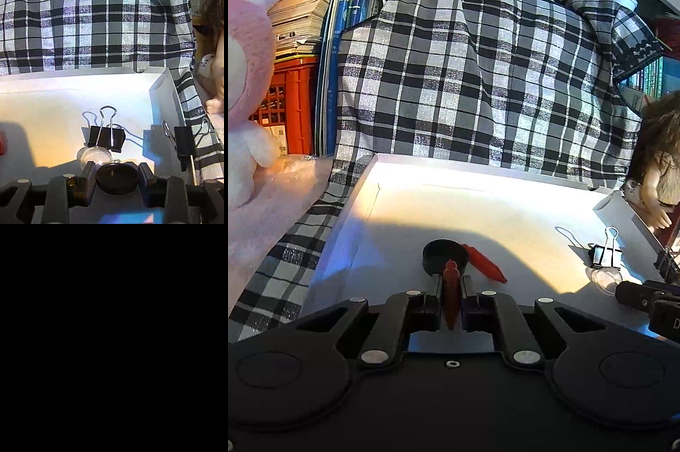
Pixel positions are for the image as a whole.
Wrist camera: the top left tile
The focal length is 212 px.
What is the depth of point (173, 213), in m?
0.064
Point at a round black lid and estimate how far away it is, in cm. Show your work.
Pixel: (117, 178)
Opposite edges: (117, 162), (117, 195)
Size in pixels = 195 - 162 = 33 px
Actual size ≈ 2.4 cm
Distance from the camera = focal length * actual size / size in pixels = 212 * 2.4 / 33 = 15.4 cm
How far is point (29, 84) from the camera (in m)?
0.293
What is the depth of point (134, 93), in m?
0.278
